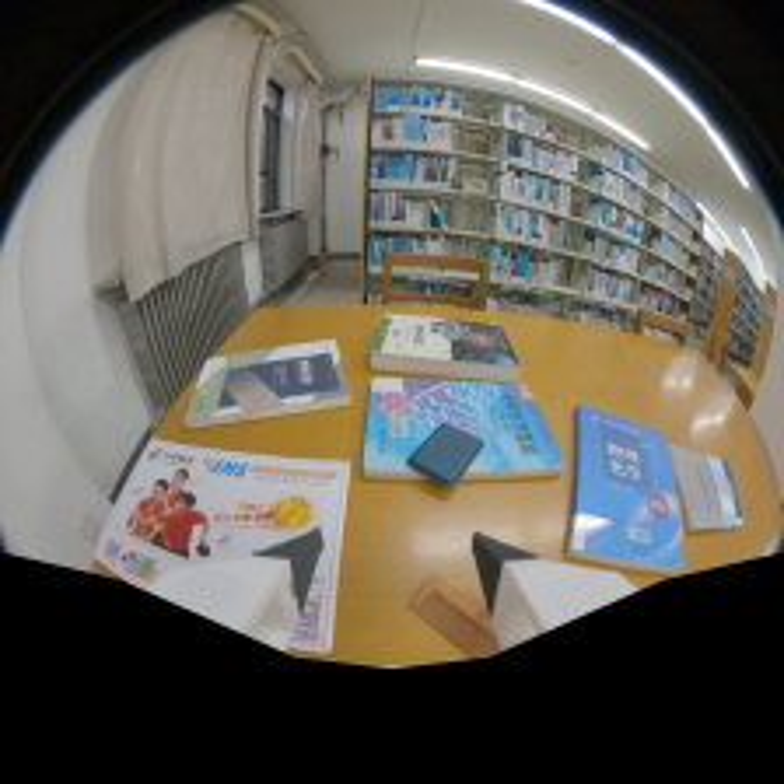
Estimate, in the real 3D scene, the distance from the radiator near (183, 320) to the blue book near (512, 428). 1659 millimeters or so.
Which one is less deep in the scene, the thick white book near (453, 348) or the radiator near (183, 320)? The thick white book, it seems.
